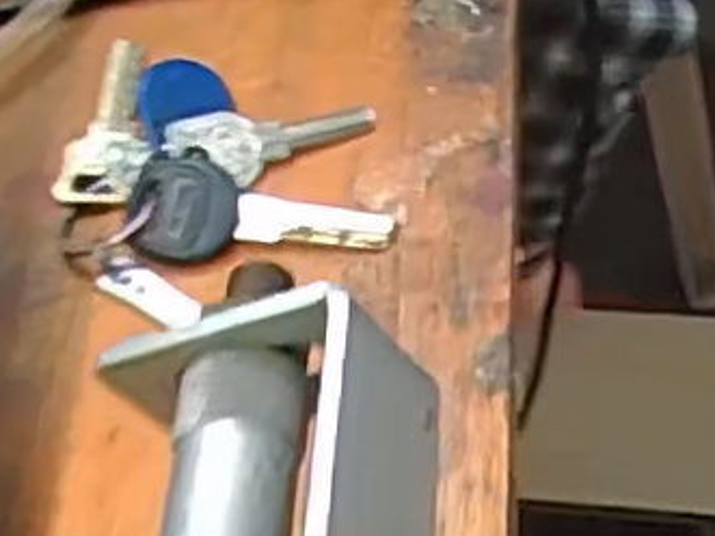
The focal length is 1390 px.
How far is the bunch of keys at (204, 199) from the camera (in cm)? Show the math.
Edge pixels: (68, 250), (377, 250)
Real size ≈ 8.2 cm
Size in pixels = 377 - 68 = 309 px
Depth = focal length * real size / size in pixels = 1390 * 8.2 / 309 = 36.9 cm
